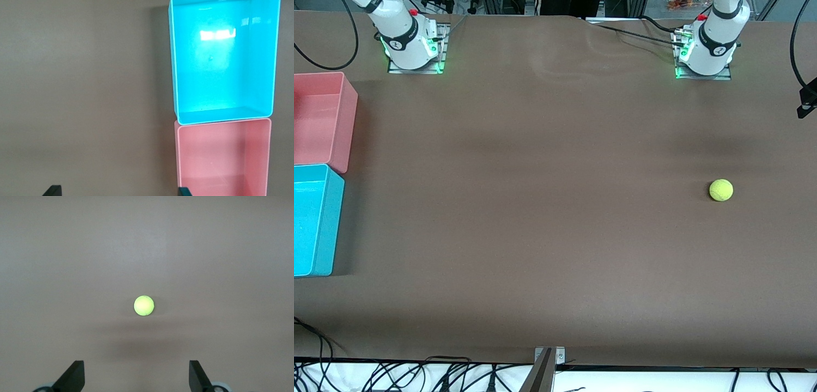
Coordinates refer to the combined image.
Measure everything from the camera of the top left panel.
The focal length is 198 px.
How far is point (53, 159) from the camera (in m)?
0.64
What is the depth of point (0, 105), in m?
0.60
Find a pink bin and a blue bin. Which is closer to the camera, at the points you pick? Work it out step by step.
Pink bin: at (223, 169), depth ~ 63.6 cm
Blue bin: at (224, 62), depth ~ 56.0 cm
Depths: 56.0 < 63.6
Closer to the camera: blue bin
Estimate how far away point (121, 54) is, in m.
0.56
